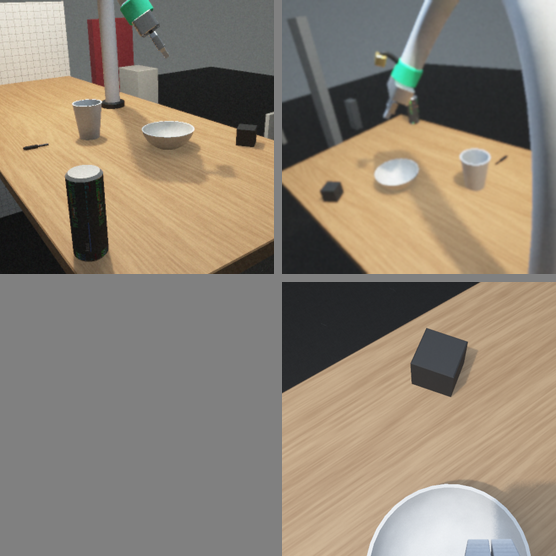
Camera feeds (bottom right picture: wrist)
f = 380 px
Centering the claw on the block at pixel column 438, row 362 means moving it 3.4 cm left and 6.3 cm up.
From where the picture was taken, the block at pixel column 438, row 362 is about 37.8 cm away.
